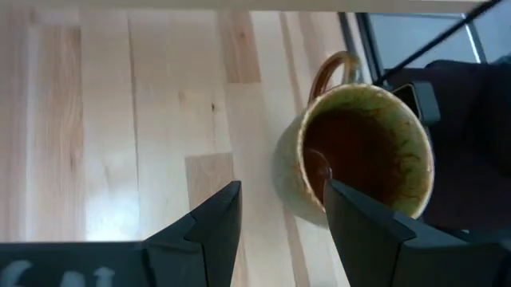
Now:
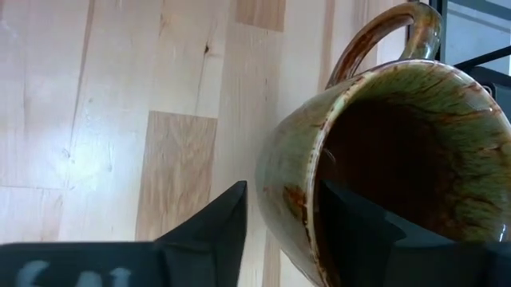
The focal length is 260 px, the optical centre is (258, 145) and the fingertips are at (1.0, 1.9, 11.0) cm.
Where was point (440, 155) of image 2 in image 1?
[382, 135]
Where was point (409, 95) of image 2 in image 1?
[351, 103]
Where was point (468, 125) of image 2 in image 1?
[388, 113]
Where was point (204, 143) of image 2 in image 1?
[226, 171]
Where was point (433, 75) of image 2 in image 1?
[357, 90]
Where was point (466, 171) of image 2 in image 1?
[398, 140]
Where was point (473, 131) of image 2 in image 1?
[392, 115]
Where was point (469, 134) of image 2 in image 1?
[391, 118]
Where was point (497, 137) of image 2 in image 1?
[404, 116]
